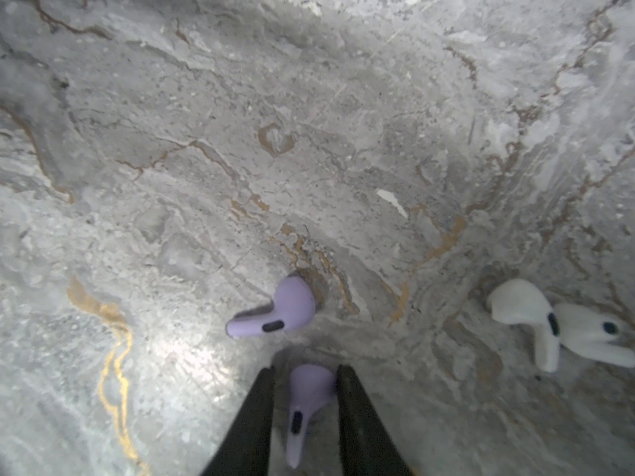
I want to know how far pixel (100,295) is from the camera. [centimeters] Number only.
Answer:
9.9
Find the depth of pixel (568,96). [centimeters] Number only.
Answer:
10.8
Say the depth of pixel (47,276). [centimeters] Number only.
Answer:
9.9
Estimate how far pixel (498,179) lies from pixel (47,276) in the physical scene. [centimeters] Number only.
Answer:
17.8
